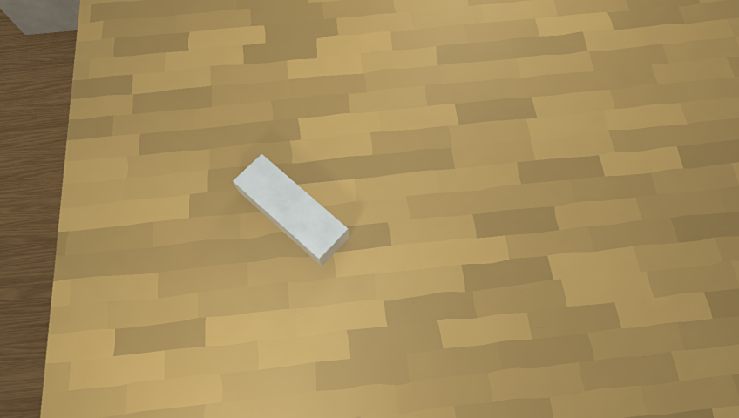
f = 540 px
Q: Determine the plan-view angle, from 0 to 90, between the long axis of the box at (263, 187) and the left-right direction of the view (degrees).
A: 42
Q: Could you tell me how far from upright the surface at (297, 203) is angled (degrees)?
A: 90
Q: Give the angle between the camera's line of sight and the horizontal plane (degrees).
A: 70
